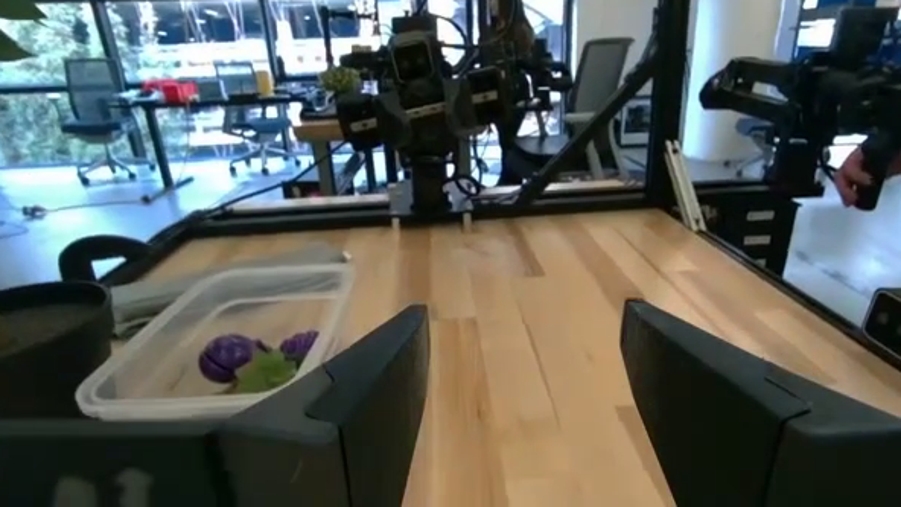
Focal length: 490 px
The black pot at pixel x=57, y=314: nearer than 200 mm to the end effector's fingertips?
nope
